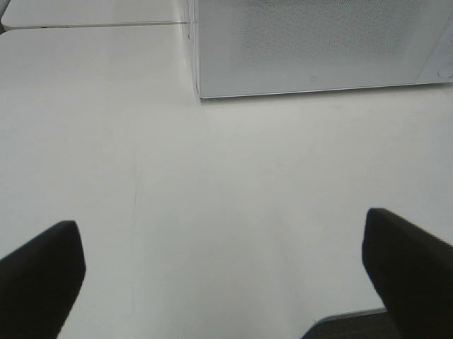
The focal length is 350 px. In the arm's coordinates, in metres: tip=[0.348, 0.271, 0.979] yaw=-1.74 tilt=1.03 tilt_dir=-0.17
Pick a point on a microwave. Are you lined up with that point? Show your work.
Microwave: pixel (253, 47)
Where the gripper would land if it went straight down: below the image
Error right in the image: about 0.041 m
Error up in the image: about 0.343 m
Image right, in the arm's axes = (cos(yaw), sin(yaw)) = (cos(-1.74), sin(-1.74)) = (-0.168, -0.986)
Image up, in the arm's axes = (-sin(yaw), cos(yaw)) = (0.986, -0.168)
Move = error right * image right + error up * image up = 0.041 * (-0.168, -0.986) + 0.343 * (0.986, -0.168) = (0.331, -0.098) m
Target = tip + move = (0.348, 0.271) + (0.331, -0.098) = (0.679, 0.173) m
Length of the move = sqrt(0.331^2 + (-0.098)^2) = 0.345 m
Lined up (within 0.02 m)? 0.345 >= 0.02, so no
